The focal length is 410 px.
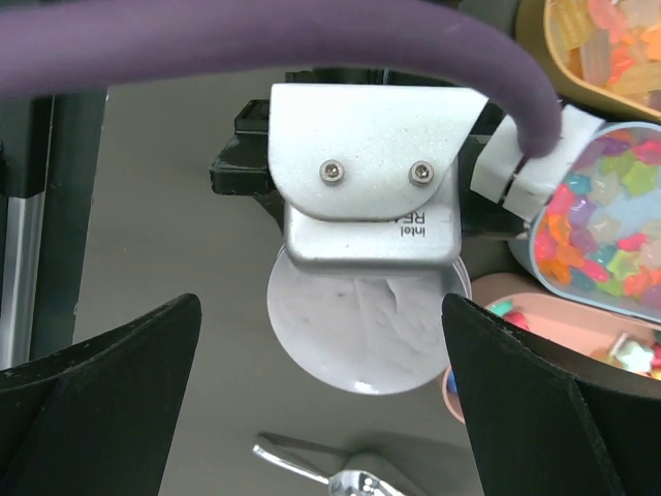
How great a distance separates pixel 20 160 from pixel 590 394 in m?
0.311

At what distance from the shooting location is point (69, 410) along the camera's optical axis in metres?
0.074

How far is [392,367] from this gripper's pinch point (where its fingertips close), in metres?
0.049

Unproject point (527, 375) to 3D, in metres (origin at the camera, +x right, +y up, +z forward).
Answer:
(0.043, -0.027, 0.088)

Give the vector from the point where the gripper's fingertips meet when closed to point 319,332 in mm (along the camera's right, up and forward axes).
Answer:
(-1, -14, 21)

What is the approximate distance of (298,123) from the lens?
9.4 centimetres

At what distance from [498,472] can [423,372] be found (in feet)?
0.237

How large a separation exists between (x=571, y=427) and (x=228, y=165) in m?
0.120

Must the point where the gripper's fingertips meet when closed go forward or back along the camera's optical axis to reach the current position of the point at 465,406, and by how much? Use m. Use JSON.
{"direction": "back", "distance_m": 0.022}

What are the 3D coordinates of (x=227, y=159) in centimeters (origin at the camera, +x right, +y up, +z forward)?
(-3.7, 3.3, 14.4)

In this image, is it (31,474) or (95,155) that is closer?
(31,474)

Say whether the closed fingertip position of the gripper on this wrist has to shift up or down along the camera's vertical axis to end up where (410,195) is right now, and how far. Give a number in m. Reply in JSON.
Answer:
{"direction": "up", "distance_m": 0.033}

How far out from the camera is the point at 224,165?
139mm

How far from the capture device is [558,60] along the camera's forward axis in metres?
0.196

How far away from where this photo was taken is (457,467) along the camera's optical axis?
1.094ft

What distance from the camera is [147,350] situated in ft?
0.345

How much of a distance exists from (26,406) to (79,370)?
18mm

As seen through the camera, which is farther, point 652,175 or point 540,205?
point 652,175

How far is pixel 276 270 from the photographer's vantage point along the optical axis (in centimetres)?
16.6

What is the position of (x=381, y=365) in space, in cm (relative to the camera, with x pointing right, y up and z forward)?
(2.2, -4.9, 17.3)

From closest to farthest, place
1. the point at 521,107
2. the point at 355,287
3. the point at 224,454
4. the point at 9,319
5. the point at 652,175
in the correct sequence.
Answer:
1. the point at 521,107
2. the point at 355,287
3. the point at 652,175
4. the point at 9,319
5. the point at 224,454

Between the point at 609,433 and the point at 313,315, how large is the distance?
11.7 centimetres

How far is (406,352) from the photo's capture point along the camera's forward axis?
0.172 m

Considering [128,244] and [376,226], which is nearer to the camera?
[376,226]

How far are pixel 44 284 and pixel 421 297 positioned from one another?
27.7cm

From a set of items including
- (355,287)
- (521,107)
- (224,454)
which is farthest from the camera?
(224,454)

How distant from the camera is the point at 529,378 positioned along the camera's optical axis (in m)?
0.087
